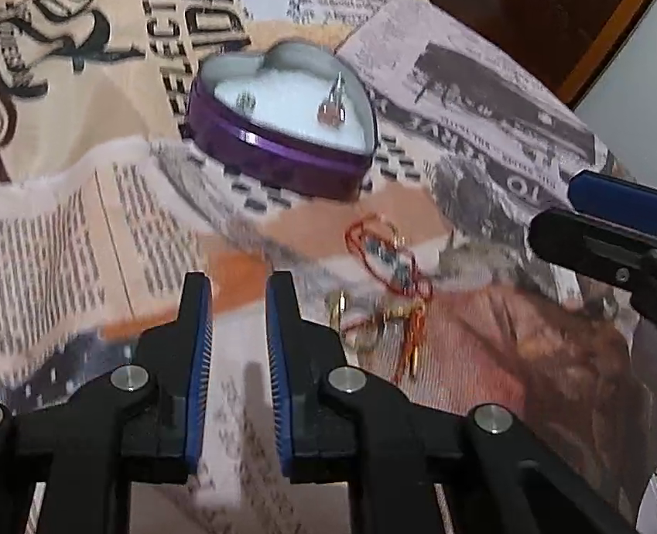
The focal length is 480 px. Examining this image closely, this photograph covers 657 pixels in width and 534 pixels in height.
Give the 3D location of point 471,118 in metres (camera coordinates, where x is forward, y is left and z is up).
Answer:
(0.325, -0.107, 0.102)

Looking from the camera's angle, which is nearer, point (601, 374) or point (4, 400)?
point (4, 400)

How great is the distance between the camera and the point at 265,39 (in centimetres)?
29.4

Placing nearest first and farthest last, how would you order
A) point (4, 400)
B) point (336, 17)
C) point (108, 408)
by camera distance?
point (108, 408) < point (4, 400) < point (336, 17)

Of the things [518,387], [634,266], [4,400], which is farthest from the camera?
[518,387]

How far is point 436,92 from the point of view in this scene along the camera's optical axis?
0.34 m

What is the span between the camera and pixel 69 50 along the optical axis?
0.732ft

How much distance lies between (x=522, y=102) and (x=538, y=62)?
5.964ft

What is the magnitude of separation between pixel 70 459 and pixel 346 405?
0.04 meters

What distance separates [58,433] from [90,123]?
0.20m

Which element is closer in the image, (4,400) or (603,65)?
(4,400)

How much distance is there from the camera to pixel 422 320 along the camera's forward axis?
0.21 metres

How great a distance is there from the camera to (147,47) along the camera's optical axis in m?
0.25

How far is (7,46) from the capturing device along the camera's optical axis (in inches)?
9.00

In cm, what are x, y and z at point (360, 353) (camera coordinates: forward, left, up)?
(19.0, -1.3, -3.5)

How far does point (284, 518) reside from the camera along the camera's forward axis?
0.14 meters

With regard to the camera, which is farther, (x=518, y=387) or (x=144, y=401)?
(x=518, y=387)

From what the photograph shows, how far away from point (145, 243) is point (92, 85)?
0.11 meters

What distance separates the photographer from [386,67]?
33.3 cm

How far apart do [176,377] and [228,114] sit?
15.6 centimetres

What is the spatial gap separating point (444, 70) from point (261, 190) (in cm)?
21.5

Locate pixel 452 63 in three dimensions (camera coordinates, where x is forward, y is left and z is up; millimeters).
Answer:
(360, -108, 161)

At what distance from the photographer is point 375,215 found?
9.81 inches
